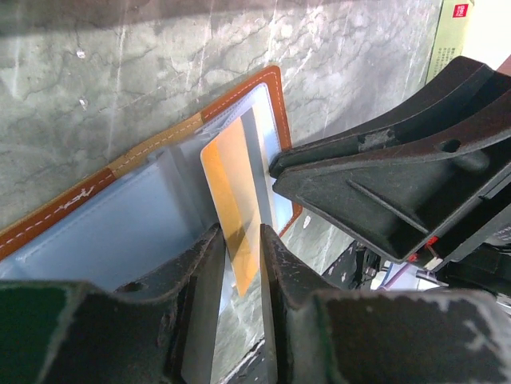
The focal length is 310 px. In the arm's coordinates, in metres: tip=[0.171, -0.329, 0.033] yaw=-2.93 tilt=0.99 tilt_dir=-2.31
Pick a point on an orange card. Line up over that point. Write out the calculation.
Orange card: pixel (234, 197)
Spot straight below the gripper: (244, 228)
Gap right in the image ≈ -0.005 m
Gap up in the image ≈ 0.018 m
Image right, in the arm's axes = (cos(yaw), sin(yaw)) = (cos(-2.93), sin(-2.93)) = (-0.978, -0.210)
Image up, in the arm's axes = (-sin(yaw), cos(yaw)) = (0.210, -0.978)
Move = gap right · image right + gap up · image up = -0.005 · (-0.978, -0.210) + 0.018 · (0.210, -0.978) = (0.009, -0.017) m
Goal = tip + move = (0.171, -0.329) + (0.009, -0.017) = (0.180, -0.346) m
Length of the move = √(0.009² + (-0.017)²) = 0.019 m
Already lined up (within 0.02 m)? 0.019 < 0.02, so yes
